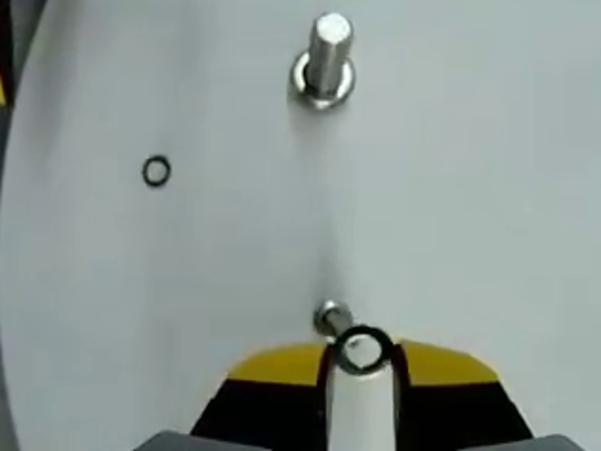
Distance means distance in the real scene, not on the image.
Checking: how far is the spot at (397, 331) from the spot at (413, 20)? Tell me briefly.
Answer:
They're about 19.6cm apart.
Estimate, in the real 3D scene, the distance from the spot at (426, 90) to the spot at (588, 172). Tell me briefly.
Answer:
I'd say 13.2cm.
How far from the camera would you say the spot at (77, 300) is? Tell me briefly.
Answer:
Roughly 21.1cm from the viewpoint.
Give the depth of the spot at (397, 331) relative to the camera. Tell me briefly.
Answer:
21.5cm.
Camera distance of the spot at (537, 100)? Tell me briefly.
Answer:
Close to 23.3cm.
